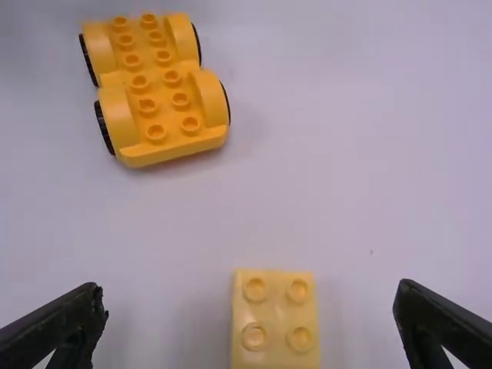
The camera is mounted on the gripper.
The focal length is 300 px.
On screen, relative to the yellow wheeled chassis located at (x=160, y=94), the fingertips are lower.
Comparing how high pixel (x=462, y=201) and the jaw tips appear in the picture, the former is higher.
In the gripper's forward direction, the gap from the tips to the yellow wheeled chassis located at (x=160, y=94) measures 3.4 inches.
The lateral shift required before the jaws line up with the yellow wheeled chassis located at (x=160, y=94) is 1.8 inches to the left.
